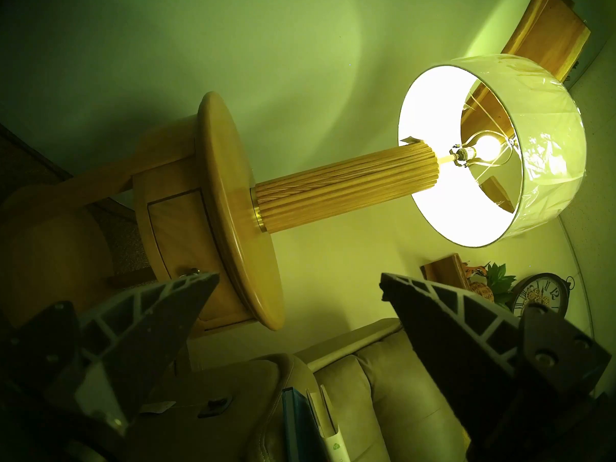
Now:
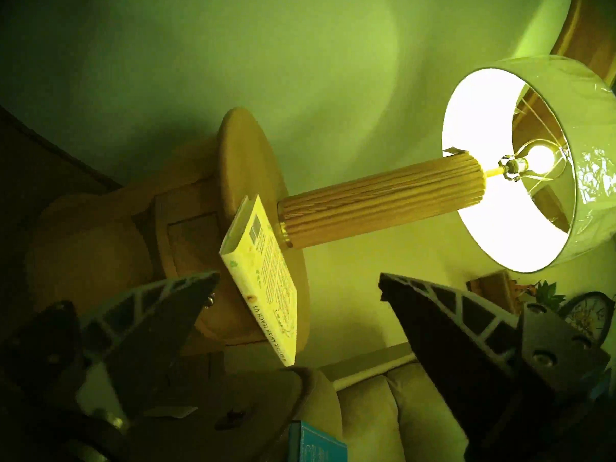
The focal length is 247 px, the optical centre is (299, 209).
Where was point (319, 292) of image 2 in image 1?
[284, 283]
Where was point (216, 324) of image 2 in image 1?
hidden
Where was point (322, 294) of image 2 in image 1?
[288, 285]
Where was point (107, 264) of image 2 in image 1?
[68, 260]
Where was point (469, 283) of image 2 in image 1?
[423, 268]
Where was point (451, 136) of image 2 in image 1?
[407, 127]
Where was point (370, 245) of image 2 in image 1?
[331, 234]
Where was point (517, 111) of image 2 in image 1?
[467, 107]
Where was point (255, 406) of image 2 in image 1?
[236, 392]
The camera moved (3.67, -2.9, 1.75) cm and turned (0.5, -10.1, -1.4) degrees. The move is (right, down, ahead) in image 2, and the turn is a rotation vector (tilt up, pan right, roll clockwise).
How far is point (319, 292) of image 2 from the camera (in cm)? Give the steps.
Same point in image 1: (284, 283)
Lens distortion: small
Corrected for the turn = (284, 283) rotated by (-0.5, 10.1, 1.4) degrees = (326, 286)
Parallax in x = 326 - 319 = 7 px, too small to triangulate
Estimated depth ≈ 125.5 cm
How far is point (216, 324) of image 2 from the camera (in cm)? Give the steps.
Same point in image 1: hidden, so can't triangulate
Estimated depth ≈ 35.0 cm
